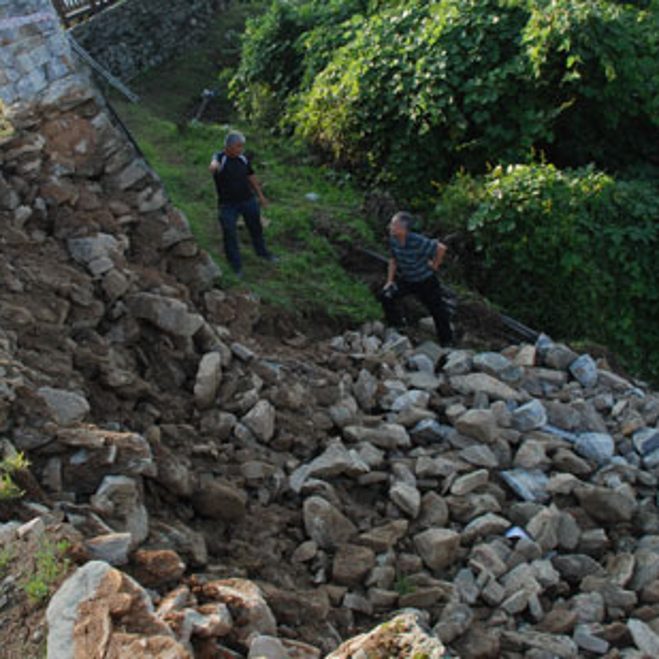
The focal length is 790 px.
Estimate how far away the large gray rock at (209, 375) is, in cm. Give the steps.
Opposite edges: (214, 351), (201, 406)
Physical span ≈ 39.0 cm
Span in the image = √((214 − 201)² + (406 − 351)²) = 57 px
Distance from the camera = focal length × physical span ÷ span in the image = 790 × 39.0 ÷ 57 = 540.5 cm
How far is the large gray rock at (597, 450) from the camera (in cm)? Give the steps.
Opposite edges: (575, 447), (615, 447)
Physical span ≈ 28.8 cm
Span in the image = 615 − 575 = 40 px
Distance from the camera = focal length × physical span ÷ span in the image = 790 × 28.8 ÷ 40 = 568.8 cm
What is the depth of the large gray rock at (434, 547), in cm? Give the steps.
Opposite edges: (413, 541), (461, 541)
Physical span ≈ 27.1 cm
Span in the image = 461 − 413 = 48 px
Distance from the camera = focal length × physical span ÷ span in the image = 790 × 27.1 ÷ 48 = 446.0 cm
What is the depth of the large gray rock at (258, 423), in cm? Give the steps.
Opposite edges: (247, 411), (272, 437)
Physical span ≈ 23.9 cm
Span in the image = √((272 − 247)² + (437 − 411)²) = 36 px
Distance from the camera = focal length × physical span ÷ span in the image = 790 × 23.9 ÷ 36 = 524.5 cm
